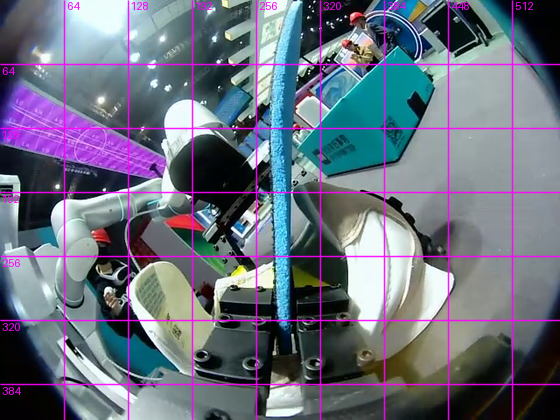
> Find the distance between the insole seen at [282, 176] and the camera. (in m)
0.07 meters.
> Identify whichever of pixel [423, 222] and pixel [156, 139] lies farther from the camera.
Pixel [156, 139].
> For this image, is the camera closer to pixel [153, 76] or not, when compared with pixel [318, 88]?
Yes.
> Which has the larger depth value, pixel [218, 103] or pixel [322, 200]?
Pixel [218, 103].
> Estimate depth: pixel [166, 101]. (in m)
5.00 meters.
